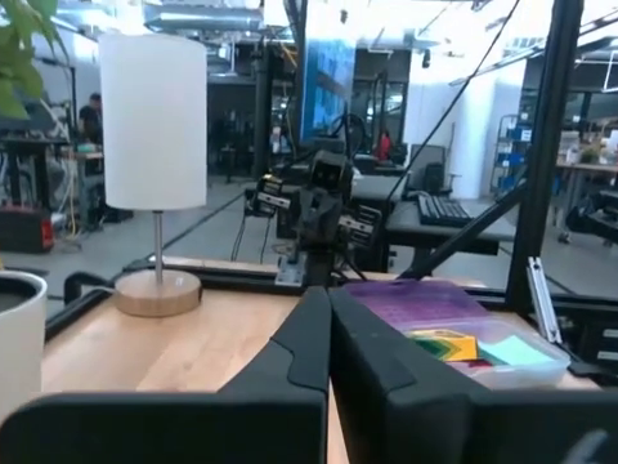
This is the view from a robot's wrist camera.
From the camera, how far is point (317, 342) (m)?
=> 0.075 metres
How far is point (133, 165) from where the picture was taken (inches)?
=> 23.3 inches
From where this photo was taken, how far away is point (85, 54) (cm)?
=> 482.5 centimetres
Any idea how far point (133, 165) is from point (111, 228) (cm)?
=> 448.3 centimetres
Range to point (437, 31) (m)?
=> 5.152 metres
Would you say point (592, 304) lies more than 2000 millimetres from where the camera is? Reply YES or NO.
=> NO
